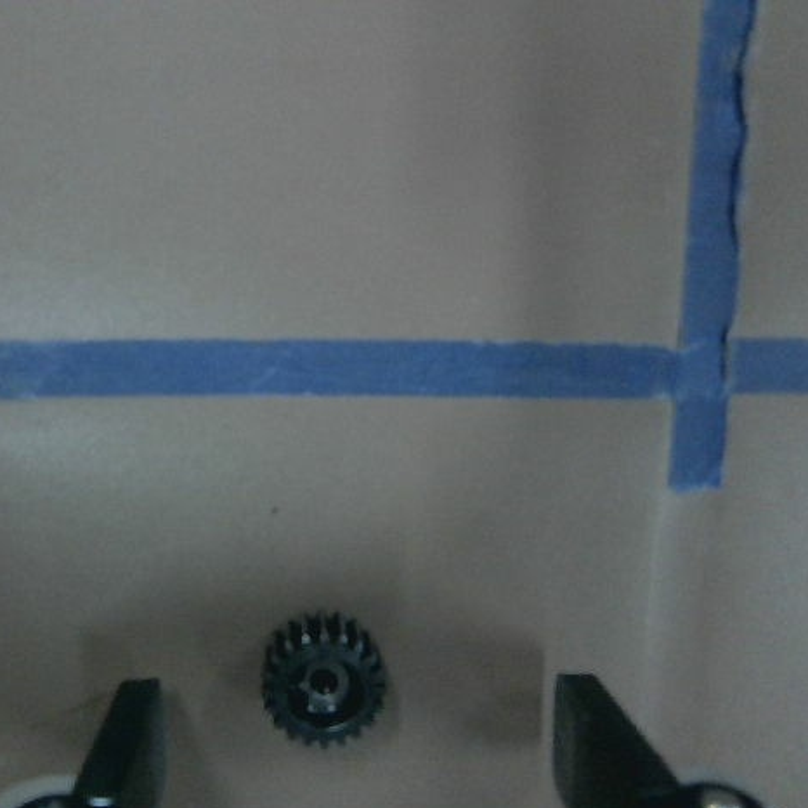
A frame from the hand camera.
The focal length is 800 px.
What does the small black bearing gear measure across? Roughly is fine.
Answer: The small black bearing gear is roughly 2 centimetres across.
